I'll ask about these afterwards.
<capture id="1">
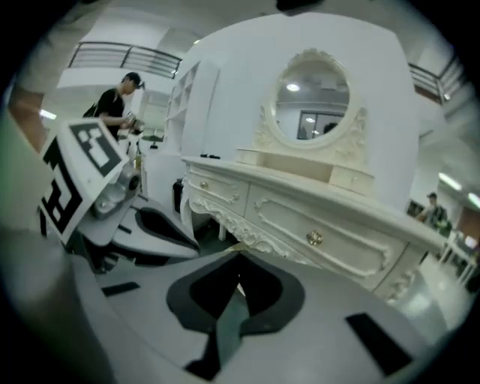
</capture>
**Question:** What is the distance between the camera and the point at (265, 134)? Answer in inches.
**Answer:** 26.0 inches

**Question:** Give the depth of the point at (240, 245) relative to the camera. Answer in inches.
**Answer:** 18.8 inches

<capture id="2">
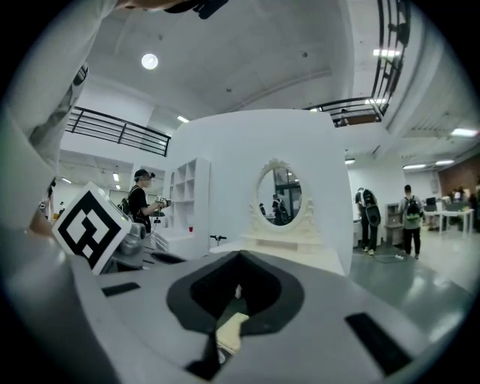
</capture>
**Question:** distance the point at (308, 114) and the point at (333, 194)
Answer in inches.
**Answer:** 33.5 inches

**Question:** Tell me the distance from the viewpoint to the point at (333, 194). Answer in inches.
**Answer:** 30.6 inches

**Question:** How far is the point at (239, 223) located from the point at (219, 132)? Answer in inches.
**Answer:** 56.8 inches

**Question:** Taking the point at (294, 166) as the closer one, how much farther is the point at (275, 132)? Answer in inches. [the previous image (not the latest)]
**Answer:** 4.6 inches

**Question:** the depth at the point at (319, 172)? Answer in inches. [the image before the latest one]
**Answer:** 17.1 inches

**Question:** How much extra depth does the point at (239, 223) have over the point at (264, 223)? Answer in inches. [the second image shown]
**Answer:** 7.2 inches

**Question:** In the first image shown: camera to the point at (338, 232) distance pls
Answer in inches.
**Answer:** 6.4 inches

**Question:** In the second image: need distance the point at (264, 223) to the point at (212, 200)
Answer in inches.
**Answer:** 32.8 inches

